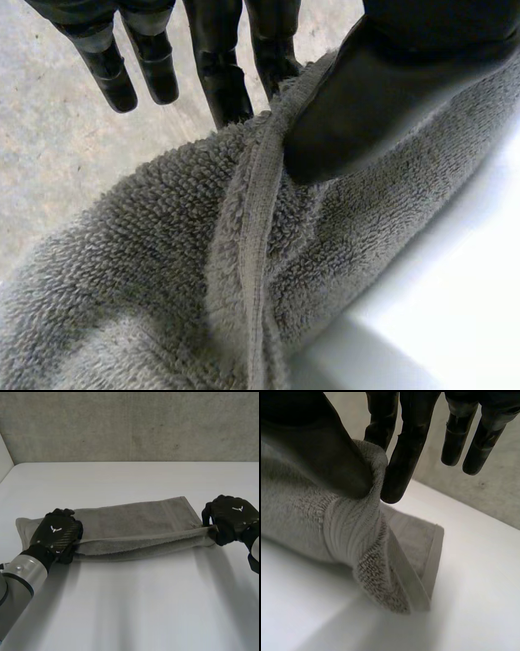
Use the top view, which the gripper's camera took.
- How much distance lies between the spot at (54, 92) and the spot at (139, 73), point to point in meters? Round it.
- 0.15 m.
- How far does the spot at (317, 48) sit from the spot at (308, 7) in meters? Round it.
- 0.09 m.
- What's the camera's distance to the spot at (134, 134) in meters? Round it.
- 0.66 m.
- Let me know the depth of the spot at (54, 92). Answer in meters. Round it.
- 0.58 m.
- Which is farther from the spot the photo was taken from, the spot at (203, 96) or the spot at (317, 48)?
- The spot at (317, 48).
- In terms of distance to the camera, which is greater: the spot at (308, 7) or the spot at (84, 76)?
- The spot at (308, 7).
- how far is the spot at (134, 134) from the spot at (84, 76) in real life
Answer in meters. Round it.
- 0.13 m.
